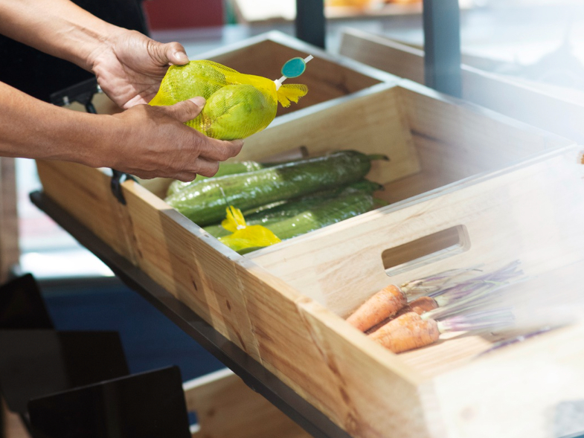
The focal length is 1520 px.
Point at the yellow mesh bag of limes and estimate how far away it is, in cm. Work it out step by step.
Location: (230, 96)
Edges: (155, 96), (303, 95)
Size in the image = √((303 − 155)² + (96 − 95)²) = 148 px
Real size ≈ 18.2 cm
Depth = focal length × real size ÷ size in the image = 1520 × 18.2 ÷ 148 = 186.9 cm
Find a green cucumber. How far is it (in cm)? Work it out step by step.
Location: (269, 184)
Edges: (173, 207), (370, 162)
Size in the image = √((370 − 173)² + (207 − 162)²) = 202 px
Real size ≈ 27.8 cm
Depth = focal length × real size ÷ size in the image = 1520 × 27.8 ÷ 202 = 209.2 cm
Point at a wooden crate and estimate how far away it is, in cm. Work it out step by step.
Location: (328, 126)
Edges: (109, 242), (560, 140)
Size in the image = √((560 − 109)² + (242 − 140)²) = 462 px
Real size ≈ 64.3 cm
Depth = focal length × real size ÷ size in the image = 1520 × 64.3 ÷ 462 = 211.5 cm
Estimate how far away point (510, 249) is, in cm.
185.3
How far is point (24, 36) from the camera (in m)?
2.131
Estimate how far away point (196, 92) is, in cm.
187.6
